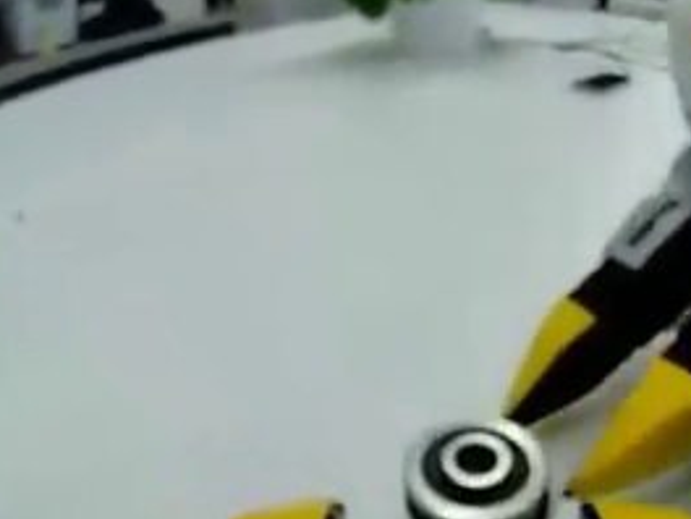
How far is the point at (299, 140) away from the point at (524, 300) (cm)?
28.7 cm
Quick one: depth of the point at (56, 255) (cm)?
32.7 cm
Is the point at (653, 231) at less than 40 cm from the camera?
Yes
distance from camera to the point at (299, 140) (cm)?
47.8 cm
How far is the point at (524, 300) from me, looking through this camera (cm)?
25.0 cm
